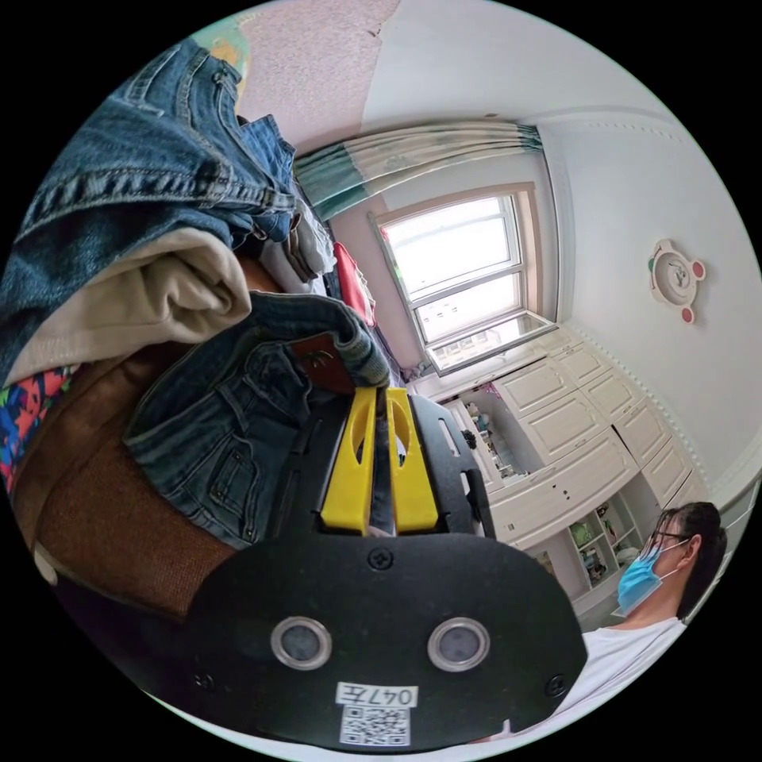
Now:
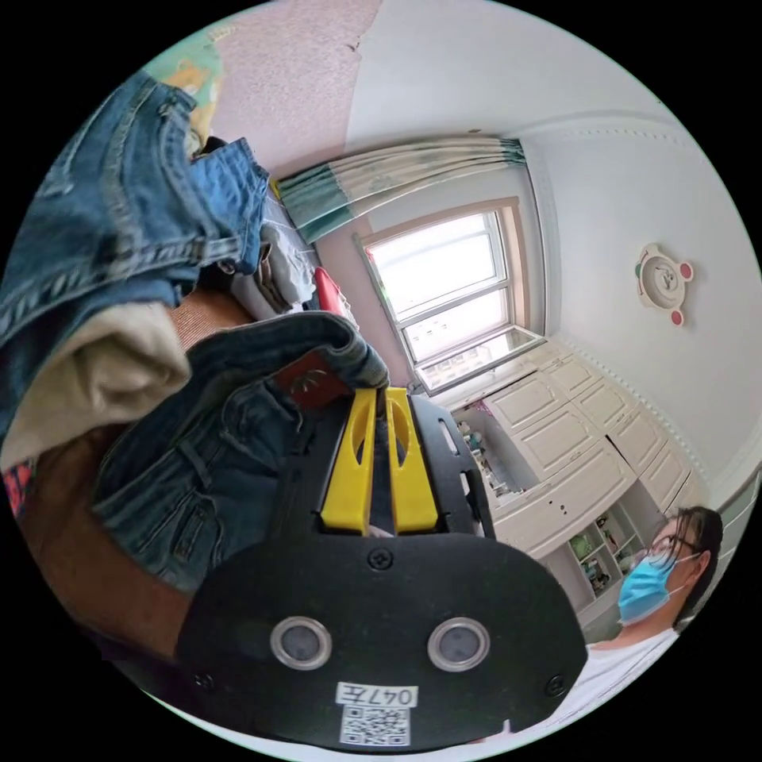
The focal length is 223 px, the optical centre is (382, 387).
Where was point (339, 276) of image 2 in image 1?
[354, 253]
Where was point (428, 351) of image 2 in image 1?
[438, 332]
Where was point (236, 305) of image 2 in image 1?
[263, 272]
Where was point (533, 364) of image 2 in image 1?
[544, 350]
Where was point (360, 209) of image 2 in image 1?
[376, 188]
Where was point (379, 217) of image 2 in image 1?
[395, 197]
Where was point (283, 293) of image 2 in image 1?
[309, 262]
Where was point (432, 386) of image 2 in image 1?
[443, 367]
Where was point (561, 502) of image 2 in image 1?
[564, 488]
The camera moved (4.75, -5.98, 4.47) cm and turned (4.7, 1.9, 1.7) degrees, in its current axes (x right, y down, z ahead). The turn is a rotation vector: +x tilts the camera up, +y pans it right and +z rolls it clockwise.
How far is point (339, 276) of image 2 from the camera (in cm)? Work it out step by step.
Match in image 1: (354, 253)
Lens distortion: too large to triangulate
Estimated depth: about 311.0 cm
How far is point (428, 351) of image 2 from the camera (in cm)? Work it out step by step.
Match in image 1: (438, 332)
Lens distortion: small
Corrected for the turn = (438, 332) rotated by (-4.7, -1.9, -1.7) degrees = (428, 350)
Shift in y = 350 - 351 = -1 px, too small to triangulate
Estimated depth: about 472.6 cm
